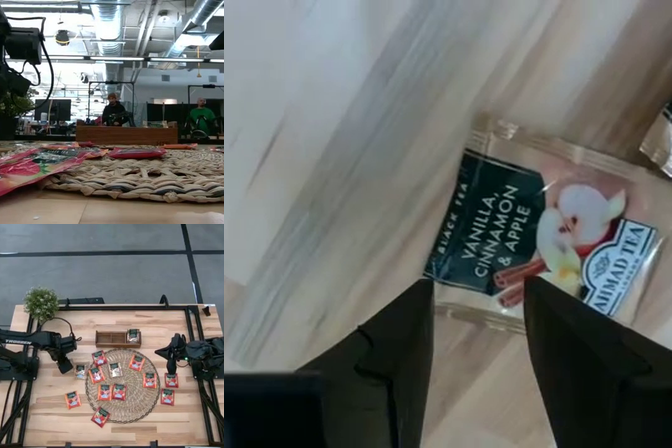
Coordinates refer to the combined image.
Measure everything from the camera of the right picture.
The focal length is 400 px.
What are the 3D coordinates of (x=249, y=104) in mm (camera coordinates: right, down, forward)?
(-56, -34, 114)

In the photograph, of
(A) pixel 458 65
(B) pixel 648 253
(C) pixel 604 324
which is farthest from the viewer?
(B) pixel 648 253

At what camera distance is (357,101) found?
11.6 centimetres

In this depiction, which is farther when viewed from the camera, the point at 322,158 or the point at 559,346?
the point at 322,158

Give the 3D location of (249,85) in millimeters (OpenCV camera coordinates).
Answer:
(-56, -39, 112)

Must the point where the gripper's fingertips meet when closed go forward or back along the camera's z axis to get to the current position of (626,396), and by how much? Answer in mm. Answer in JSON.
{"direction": "back", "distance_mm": 52}

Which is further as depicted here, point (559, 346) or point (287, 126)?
point (287, 126)

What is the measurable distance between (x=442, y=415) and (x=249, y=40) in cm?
14.0

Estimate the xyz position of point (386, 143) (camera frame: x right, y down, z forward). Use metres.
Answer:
(-0.018, -0.024, 0.120)

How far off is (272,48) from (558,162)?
8.8 cm

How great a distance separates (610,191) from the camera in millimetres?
129

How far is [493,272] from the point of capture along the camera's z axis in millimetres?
134

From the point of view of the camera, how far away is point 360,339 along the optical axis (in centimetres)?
7.1

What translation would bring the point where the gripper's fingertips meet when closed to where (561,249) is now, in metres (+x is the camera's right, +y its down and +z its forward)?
(0.028, -0.011, 0.024)

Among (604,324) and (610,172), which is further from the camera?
(610,172)

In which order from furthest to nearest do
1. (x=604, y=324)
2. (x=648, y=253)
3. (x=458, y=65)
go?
(x=648, y=253) → (x=458, y=65) → (x=604, y=324)

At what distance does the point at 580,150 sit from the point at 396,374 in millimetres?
92

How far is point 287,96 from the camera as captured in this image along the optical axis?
114 millimetres

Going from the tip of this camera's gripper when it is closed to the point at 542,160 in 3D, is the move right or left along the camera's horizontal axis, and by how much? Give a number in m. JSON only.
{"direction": "right", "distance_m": 0.020}

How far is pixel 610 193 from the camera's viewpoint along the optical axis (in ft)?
0.423

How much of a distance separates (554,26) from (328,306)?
11.1 cm

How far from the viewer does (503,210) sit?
12.7cm

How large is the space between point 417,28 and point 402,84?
0.050ft

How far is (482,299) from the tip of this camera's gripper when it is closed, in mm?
29

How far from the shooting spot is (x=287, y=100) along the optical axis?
4.49 inches

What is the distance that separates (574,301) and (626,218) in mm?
56

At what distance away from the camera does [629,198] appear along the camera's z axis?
130mm
